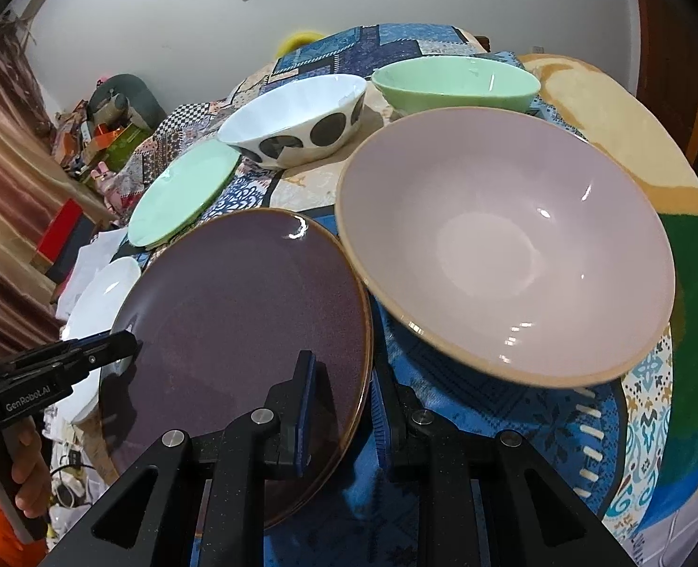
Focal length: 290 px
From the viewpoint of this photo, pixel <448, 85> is 22.5 centimeters away.
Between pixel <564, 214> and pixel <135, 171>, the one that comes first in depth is pixel <564, 214>.
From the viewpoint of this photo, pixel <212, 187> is 28.4 centimeters away.
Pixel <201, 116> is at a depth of 75.8 centimeters.
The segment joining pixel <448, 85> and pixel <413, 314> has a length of 26.1 centimeters.
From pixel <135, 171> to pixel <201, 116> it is 29.7 centimeters.
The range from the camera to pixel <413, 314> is 8.3 centimeters.
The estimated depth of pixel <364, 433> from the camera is 10.5 centimeters.
